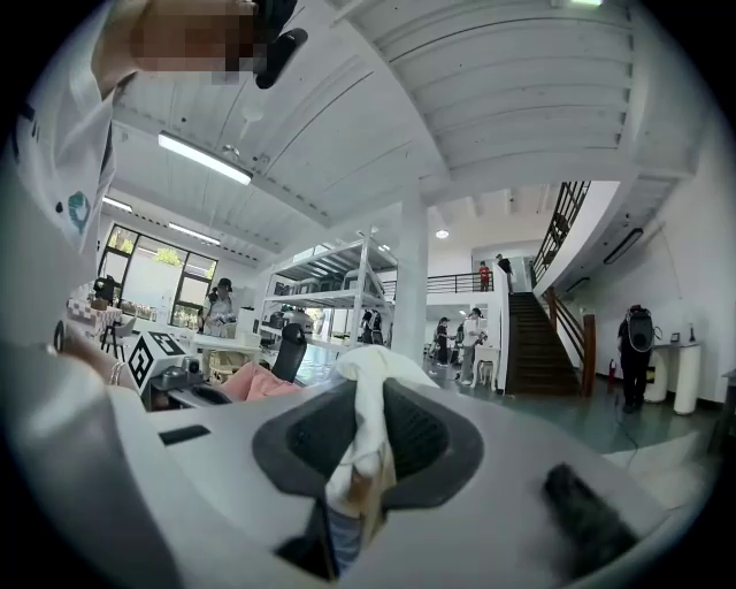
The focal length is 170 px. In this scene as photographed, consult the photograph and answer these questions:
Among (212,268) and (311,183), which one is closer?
(311,183)

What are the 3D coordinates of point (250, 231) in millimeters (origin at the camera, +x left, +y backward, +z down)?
(2655, -3240, -1385)

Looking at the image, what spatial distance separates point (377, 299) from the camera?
1507mm

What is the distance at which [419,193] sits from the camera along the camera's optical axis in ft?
5.705

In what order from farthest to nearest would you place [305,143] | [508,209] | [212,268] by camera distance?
[508,209], [212,268], [305,143]

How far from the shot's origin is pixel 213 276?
392.7 centimetres

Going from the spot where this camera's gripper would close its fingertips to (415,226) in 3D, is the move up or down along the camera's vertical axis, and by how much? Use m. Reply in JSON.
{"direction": "up", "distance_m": 0.751}

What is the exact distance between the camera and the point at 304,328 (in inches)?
85.11

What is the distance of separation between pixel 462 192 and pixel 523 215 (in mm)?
6819

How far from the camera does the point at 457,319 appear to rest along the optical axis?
7.367 meters

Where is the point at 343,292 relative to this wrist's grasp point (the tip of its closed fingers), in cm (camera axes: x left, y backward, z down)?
(21.0, -123.7, -6.9)

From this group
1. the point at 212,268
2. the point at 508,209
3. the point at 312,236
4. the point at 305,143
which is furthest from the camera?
the point at 508,209

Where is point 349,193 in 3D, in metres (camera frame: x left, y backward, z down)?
(0.300, -2.158, -1.375)

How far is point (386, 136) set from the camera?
130.5 cm

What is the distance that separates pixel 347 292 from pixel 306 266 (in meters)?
0.980

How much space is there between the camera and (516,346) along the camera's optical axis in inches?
90.42

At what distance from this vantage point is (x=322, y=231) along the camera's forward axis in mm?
2813

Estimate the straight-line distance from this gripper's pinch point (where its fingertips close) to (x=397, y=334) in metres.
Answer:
1.436

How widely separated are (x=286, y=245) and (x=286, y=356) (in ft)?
9.933

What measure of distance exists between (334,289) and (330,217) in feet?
5.467

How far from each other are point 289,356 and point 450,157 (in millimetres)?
2469

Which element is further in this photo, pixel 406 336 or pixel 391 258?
pixel 391 258

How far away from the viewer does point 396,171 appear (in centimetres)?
173.0

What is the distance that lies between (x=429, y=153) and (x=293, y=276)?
7.755ft

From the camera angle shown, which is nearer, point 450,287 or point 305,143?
point 305,143

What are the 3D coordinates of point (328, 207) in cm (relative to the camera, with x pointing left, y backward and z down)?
(66.0, -247.7, -134.8)

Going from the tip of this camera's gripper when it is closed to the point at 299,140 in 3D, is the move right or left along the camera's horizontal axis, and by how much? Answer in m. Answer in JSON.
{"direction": "left", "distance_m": 0.729}
